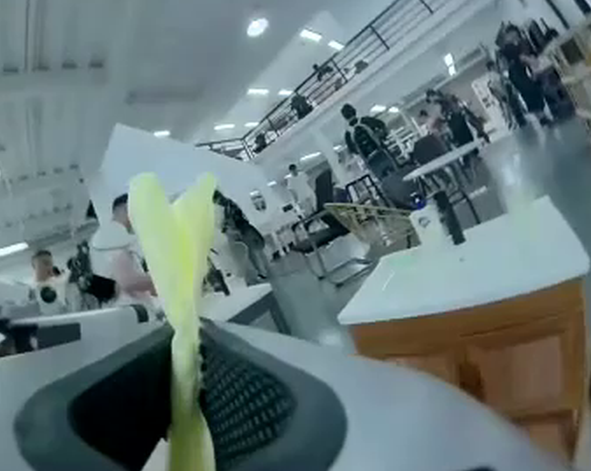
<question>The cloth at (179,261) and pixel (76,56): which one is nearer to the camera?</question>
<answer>cloth at (179,261)</answer>
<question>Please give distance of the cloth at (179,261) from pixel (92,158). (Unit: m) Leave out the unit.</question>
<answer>3.69</answer>
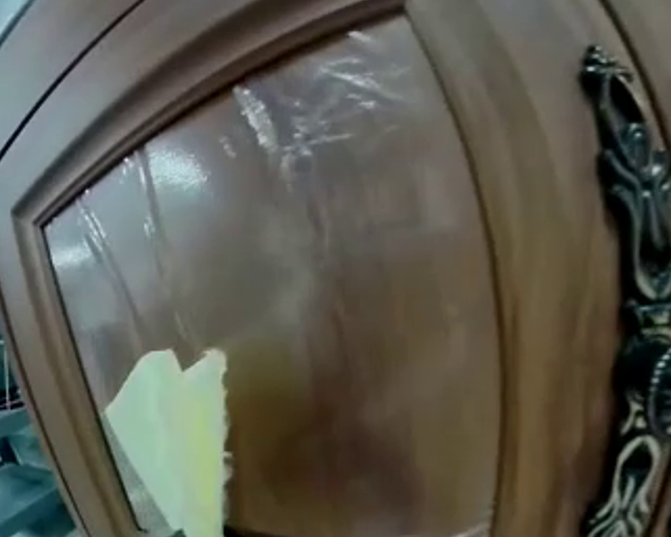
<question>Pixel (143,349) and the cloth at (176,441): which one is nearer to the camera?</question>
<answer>cloth at (176,441)</answer>
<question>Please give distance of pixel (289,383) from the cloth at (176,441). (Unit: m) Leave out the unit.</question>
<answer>0.04</answer>
